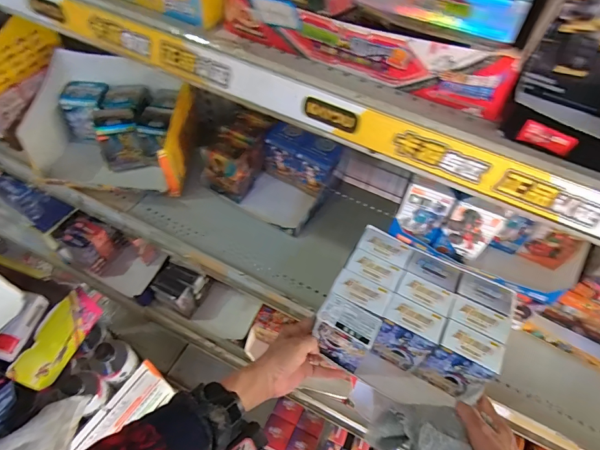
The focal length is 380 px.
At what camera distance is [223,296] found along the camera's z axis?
0.903 m

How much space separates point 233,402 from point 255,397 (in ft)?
0.109

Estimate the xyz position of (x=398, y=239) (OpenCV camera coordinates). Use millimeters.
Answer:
(140, 20, 534)

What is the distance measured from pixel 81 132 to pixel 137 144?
16.7cm

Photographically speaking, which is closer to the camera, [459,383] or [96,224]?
[459,383]

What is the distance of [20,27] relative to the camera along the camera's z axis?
0.672 meters

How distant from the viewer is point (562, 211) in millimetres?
250

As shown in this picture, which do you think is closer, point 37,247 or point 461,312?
point 461,312

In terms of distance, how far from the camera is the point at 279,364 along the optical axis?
448mm

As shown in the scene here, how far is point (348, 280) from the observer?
0.485 metres

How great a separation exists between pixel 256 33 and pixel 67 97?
568mm

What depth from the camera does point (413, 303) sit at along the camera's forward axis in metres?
0.472

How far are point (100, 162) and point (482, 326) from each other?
0.693 m

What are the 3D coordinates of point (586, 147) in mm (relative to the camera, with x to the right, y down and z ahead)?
(189, -51, 247)

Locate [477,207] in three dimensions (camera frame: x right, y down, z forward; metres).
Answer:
(0.211, -0.021, 0.446)

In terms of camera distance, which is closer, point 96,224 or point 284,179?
point 284,179

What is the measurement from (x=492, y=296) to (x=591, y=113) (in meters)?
0.272

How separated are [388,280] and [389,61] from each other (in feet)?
0.967

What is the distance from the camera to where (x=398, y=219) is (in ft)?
1.692

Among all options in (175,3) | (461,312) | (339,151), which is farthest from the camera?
(339,151)

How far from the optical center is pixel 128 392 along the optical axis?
0.740m

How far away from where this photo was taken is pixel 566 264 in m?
0.516

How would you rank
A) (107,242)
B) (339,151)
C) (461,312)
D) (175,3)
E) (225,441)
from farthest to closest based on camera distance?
(107,242), (339,151), (461,312), (225,441), (175,3)
